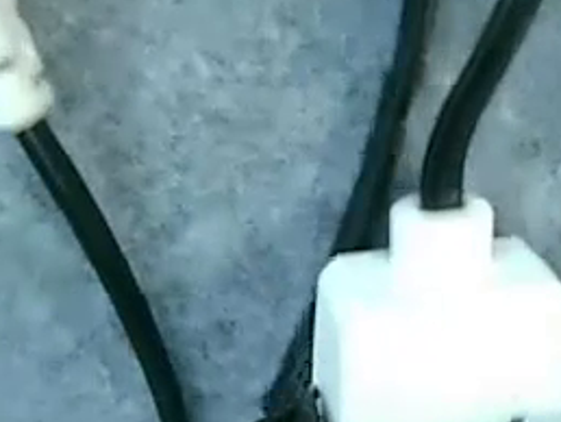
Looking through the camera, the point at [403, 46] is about 11.5 cm away.
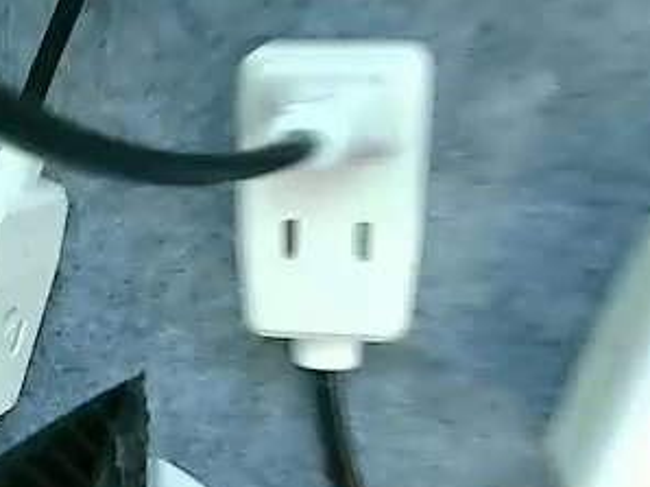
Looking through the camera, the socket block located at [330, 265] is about 16.1 cm away.
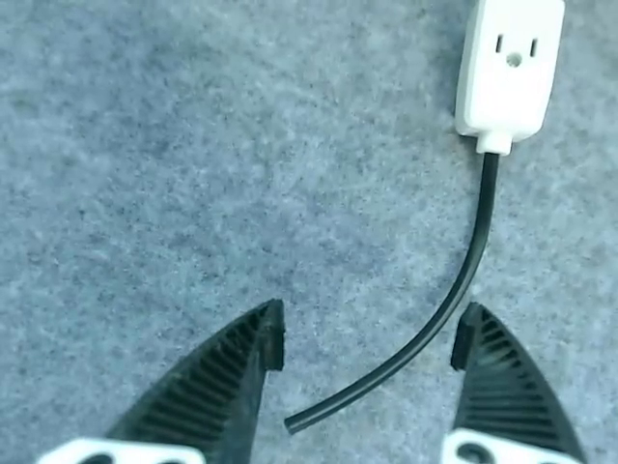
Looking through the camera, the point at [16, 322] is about 14.8 cm away.
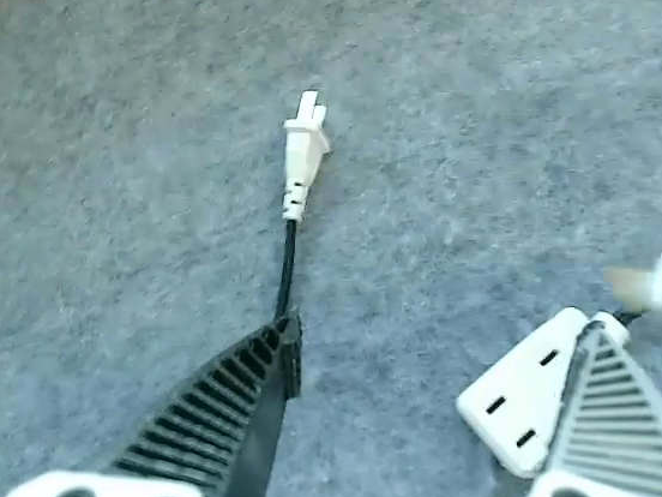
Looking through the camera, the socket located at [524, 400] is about 16.3 cm away.
